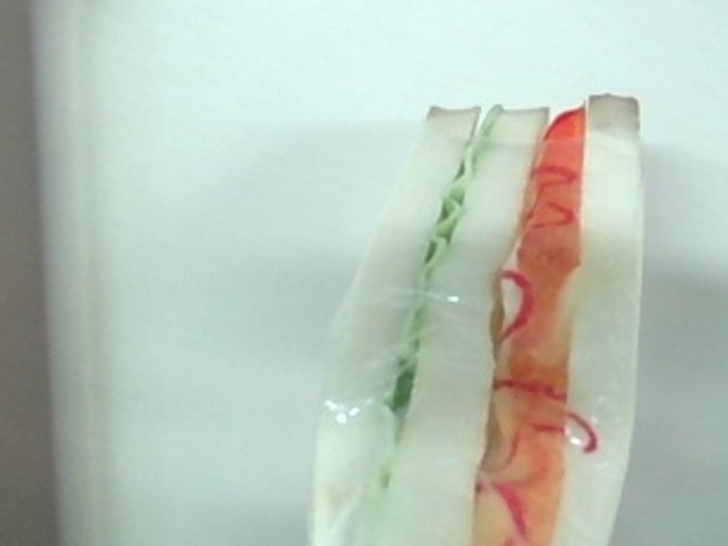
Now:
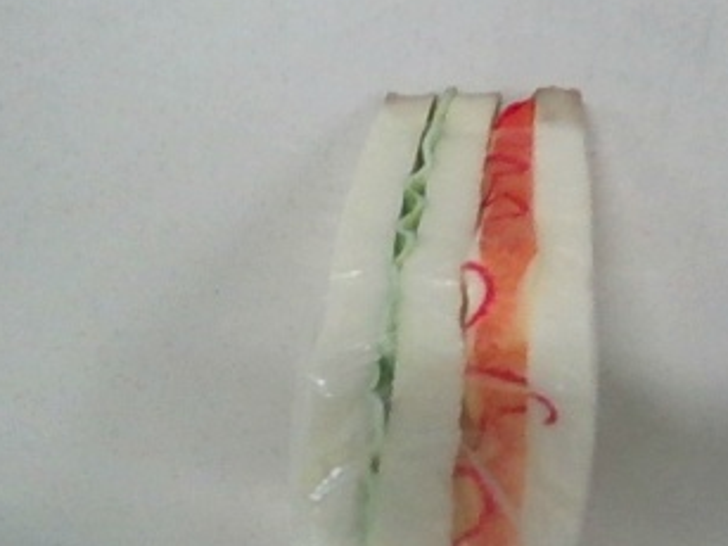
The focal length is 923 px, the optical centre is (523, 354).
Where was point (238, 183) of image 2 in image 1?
hidden
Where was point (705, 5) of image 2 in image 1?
out of view
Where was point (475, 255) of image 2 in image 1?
moved
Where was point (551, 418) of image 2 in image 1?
moved
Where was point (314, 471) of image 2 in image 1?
moved
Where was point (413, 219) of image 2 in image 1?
moved
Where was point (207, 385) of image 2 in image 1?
hidden
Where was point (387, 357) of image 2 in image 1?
moved
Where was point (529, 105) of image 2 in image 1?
moved
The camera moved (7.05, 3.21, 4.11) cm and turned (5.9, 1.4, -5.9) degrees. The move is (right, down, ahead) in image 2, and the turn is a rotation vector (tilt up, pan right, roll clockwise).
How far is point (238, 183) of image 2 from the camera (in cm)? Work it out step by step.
Match in image 1: hidden, so can't triangulate
Estimated depth ≈ 21.7 cm
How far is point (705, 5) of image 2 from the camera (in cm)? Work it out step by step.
Match in image 1: out of view, so can't triangulate
Estimated depth ≈ 21.5 cm
